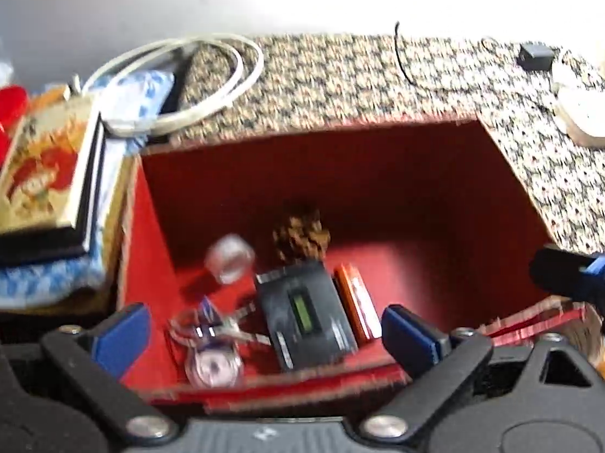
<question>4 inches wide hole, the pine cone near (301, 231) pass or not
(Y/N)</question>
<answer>Y.</answer>
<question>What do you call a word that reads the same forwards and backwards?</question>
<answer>A word like that is called a palindrome.</answer>
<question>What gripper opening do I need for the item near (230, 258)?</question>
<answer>1.6 inches.</answer>
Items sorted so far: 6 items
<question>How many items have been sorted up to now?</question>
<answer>6 items</answer>
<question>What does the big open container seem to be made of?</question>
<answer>Cardboard</answer>
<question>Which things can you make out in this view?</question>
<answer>A red box, a black device with a small display, a pine cone, books, cables and gripper parts</answer>
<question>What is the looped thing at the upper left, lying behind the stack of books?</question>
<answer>It's a coiled white cable.</answer>
